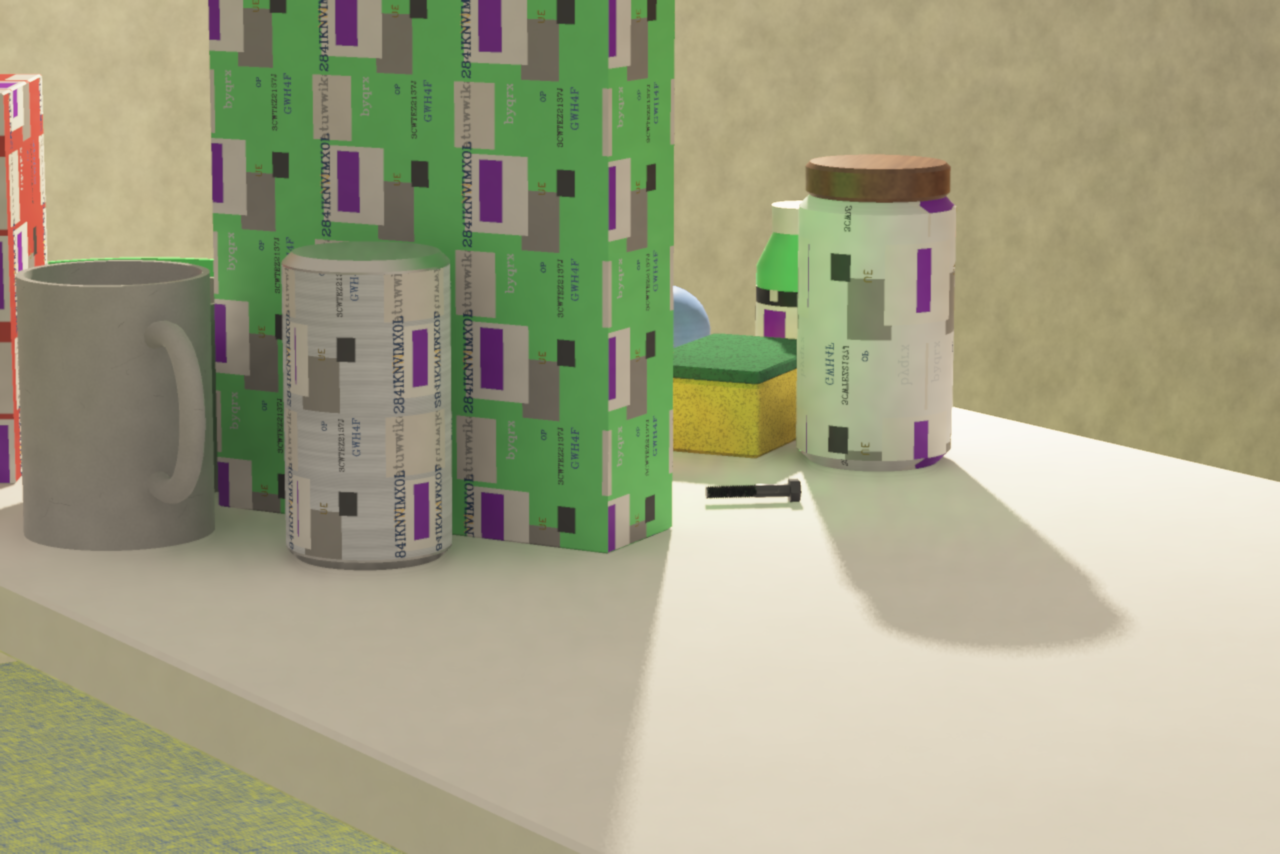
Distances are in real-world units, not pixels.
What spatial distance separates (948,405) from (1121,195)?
4160 mm

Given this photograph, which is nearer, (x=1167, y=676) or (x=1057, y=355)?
(x=1167, y=676)

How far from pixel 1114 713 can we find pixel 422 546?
32.1 cm

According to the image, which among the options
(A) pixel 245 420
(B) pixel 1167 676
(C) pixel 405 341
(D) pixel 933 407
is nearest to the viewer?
(B) pixel 1167 676

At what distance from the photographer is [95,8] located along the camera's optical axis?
457.2 cm

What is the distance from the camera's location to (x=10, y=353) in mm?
1464

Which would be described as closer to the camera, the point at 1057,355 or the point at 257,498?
the point at 257,498

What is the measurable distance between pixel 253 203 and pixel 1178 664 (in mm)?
450

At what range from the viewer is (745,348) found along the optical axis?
5.227 ft

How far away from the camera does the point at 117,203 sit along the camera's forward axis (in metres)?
4.634

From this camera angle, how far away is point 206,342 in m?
1.362

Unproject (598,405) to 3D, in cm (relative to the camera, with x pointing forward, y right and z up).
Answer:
(133.2, -1.6, 0.9)

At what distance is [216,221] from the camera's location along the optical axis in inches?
55.38

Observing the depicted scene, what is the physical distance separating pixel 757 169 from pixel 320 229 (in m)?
3.846

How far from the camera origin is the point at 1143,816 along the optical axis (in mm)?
997

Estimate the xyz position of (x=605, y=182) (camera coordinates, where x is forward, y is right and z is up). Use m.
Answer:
(1.315, -0.014, 0.096)

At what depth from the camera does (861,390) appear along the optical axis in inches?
58.92
